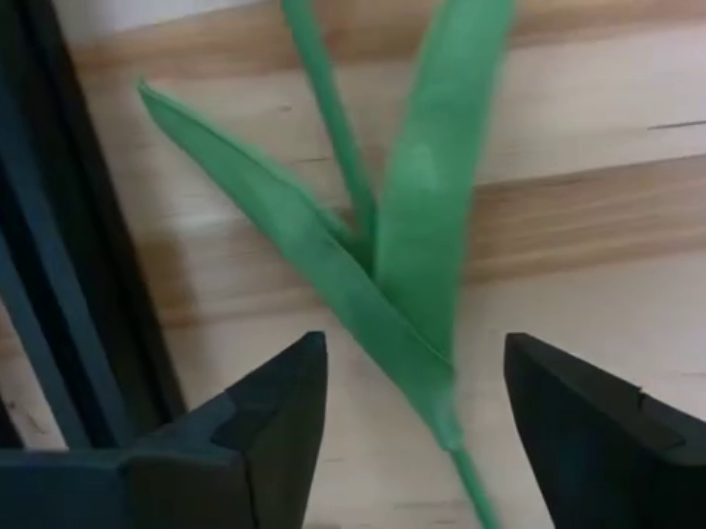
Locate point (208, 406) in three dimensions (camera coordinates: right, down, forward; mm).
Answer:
(-21, 21, 70)

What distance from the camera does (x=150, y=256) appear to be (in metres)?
0.118

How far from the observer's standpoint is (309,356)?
0.294 ft

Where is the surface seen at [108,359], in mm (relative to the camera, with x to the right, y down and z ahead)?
(-55, 21, 109)

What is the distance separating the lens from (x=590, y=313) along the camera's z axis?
0.109m

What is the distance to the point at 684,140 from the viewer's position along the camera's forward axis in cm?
9.5

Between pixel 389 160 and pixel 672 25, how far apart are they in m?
0.061

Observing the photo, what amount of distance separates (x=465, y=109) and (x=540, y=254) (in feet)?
0.122

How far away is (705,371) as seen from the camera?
110 millimetres

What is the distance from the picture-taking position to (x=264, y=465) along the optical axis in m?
0.064

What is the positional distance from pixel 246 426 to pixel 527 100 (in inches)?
3.23

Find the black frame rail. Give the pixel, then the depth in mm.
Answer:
(56, 234), 101 mm

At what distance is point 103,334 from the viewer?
10.9 centimetres

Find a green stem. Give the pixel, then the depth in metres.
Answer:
[330, 125], 0.104 metres

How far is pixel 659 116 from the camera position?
0.095m

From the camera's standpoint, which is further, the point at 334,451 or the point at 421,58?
the point at 334,451

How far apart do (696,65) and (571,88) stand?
0.024 metres

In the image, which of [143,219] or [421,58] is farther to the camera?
[143,219]
